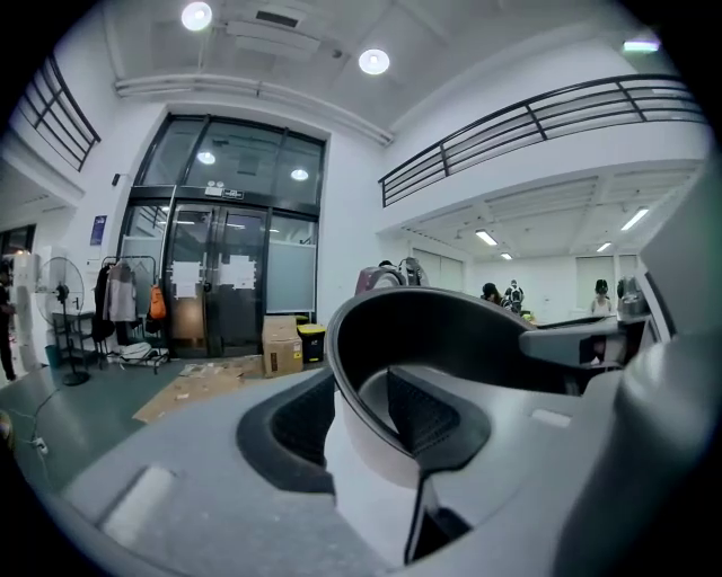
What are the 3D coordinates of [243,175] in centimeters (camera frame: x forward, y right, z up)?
(233.5, -203.4, 194.7)

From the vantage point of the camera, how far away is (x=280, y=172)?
8.879 feet

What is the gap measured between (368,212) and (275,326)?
277.8 cm

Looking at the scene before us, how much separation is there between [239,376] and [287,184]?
10.645ft

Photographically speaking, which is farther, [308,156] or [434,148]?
[308,156]

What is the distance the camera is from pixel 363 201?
3.338 meters

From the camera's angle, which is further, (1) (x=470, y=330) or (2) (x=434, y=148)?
(2) (x=434, y=148)

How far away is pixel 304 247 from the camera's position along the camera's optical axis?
3.001 meters

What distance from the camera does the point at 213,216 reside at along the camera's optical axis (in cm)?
210.8

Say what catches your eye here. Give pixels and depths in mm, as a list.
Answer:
- pot [451,338]: 169 mm

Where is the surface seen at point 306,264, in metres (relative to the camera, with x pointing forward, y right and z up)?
(3.024, -0.965, 0.394)

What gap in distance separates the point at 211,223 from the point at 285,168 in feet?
5.633

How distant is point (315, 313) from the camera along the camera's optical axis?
306.3cm

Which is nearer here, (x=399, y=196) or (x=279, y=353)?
(x=279, y=353)

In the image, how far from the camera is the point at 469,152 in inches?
75.45

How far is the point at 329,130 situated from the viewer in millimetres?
2880

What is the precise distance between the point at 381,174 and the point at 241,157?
3.001 m

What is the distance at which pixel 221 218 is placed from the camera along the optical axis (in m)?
2.181
